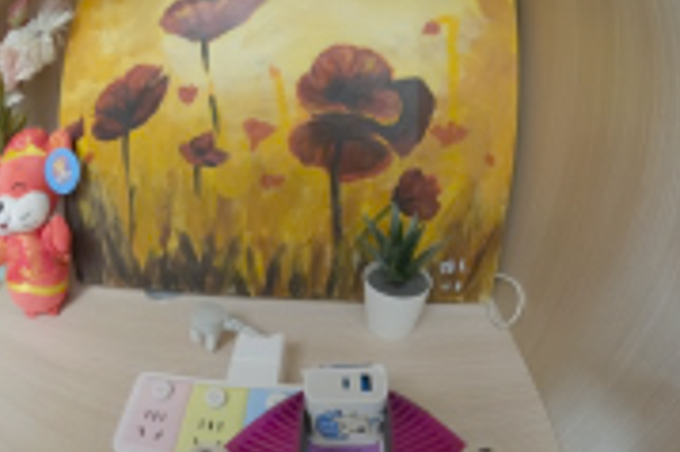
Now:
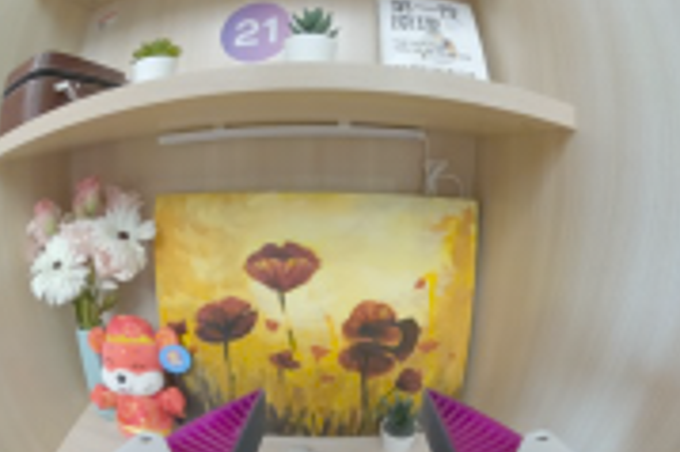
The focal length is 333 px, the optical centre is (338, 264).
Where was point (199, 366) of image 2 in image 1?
[94, 181]
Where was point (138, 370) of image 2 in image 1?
[18, 193]
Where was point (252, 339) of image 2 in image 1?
[159, 122]
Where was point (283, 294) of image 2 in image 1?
[206, 44]
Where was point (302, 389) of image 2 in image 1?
[230, 202]
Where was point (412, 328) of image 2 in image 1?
[419, 95]
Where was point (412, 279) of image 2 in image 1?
[417, 20]
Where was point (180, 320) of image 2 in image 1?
[78, 119]
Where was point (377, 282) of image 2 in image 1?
[359, 19]
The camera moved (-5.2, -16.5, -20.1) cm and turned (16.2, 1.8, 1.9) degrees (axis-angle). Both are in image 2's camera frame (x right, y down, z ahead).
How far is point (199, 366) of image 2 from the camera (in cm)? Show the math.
Match in image 1: (94, 181)
Lens distortion: too large to triangulate
Depth: about 48.5 cm
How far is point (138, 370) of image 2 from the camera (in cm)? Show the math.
Match in image 1: (18, 193)
Lens distortion: too large to triangulate
Depth: about 41.6 cm
